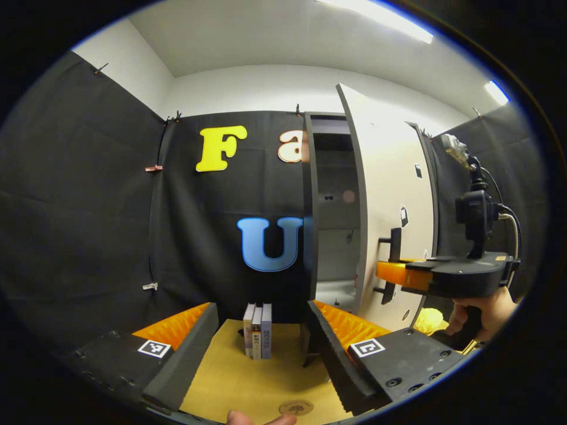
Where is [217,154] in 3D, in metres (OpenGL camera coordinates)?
(-0.336, 0.349, -0.901)

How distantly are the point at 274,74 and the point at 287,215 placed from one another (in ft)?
3.804

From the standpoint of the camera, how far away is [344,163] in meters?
0.731

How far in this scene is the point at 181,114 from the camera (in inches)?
36.87

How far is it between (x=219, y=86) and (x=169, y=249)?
1246 mm

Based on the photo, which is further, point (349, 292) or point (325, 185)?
point (325, 185)

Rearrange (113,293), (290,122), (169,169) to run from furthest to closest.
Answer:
(290,122) → (169,169) → (113,293)

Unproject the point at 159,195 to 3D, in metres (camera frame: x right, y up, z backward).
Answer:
(-0.627, 0.102, -0.812)

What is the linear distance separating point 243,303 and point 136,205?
30.13 inches

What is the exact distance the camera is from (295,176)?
92.1 cm

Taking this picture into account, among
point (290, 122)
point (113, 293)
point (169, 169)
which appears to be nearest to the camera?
point (113, 293)

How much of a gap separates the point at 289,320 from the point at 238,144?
43.05 inches

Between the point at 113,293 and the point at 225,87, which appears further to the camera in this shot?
the point at 225,87

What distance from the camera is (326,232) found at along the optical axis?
0.709m

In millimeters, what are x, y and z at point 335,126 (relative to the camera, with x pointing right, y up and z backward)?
(159, 281, -484)

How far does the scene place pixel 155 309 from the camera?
2.281ft

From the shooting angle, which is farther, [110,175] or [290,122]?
[290,122]

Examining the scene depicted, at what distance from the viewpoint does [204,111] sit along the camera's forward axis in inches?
37.45

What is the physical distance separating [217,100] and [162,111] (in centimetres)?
41.5

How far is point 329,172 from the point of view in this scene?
2.391 feet

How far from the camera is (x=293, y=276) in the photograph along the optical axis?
87.0 cm

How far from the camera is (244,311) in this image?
0.847 metres

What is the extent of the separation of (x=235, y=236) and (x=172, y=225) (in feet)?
1.097
